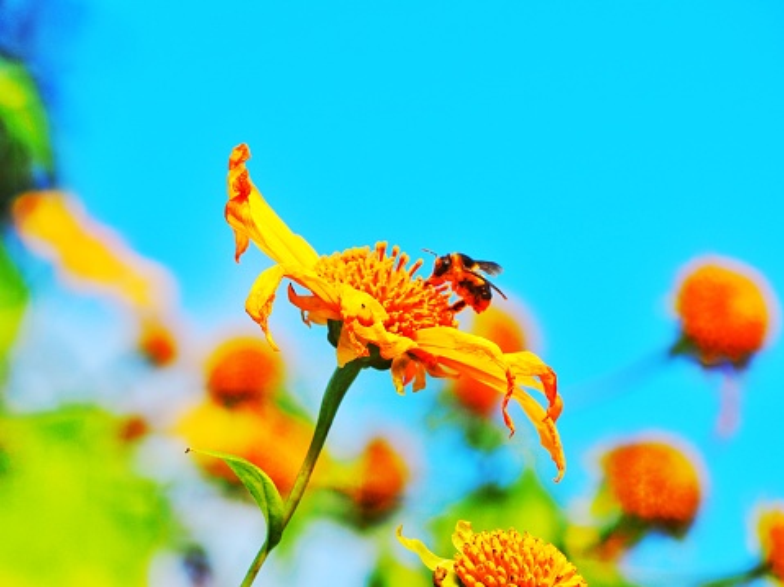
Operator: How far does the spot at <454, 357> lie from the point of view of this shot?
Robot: 10.4 inches.
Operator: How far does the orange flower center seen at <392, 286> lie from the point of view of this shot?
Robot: 10.8 inches.
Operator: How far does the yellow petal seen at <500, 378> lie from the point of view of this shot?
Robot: 10.3 inches.
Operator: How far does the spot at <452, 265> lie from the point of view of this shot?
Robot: 12.4 inches.
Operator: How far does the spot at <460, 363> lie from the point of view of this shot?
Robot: 10.4 inches.
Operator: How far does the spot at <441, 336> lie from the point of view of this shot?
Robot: 10.4 inches.
